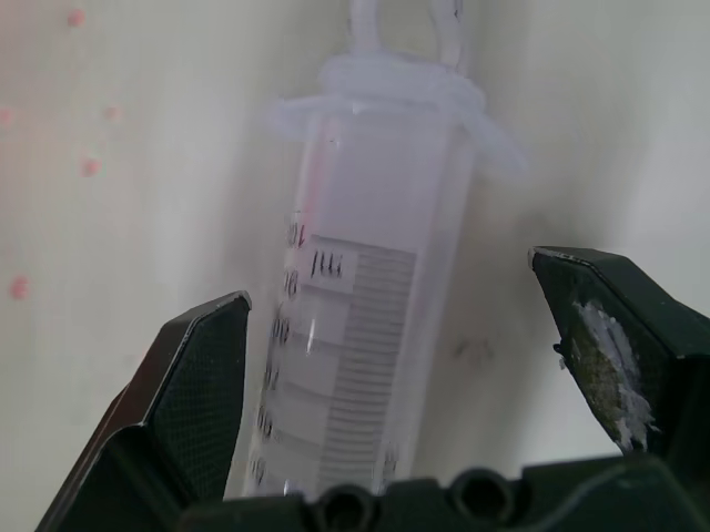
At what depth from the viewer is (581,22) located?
0.098 metres

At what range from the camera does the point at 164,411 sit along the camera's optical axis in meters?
0.063

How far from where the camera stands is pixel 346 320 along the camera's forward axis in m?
0.088

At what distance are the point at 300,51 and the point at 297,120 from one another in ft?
0.057

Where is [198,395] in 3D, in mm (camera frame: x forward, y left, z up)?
(73, 25, -22)

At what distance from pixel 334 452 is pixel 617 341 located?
0.185 ft

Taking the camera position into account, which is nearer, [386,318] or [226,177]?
[386,318]

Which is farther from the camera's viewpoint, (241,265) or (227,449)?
(241,265)

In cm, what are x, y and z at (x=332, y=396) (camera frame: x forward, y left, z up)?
(8.7, 0.3, -2.6)

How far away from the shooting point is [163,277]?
0.125 metres

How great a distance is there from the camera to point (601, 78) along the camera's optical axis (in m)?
0.097

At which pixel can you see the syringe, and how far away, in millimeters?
[366, 331], 87 millimeters

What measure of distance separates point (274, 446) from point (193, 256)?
0.057 m

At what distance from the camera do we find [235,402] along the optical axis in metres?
0.091

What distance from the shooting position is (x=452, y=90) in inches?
3.68

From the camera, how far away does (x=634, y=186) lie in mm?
96
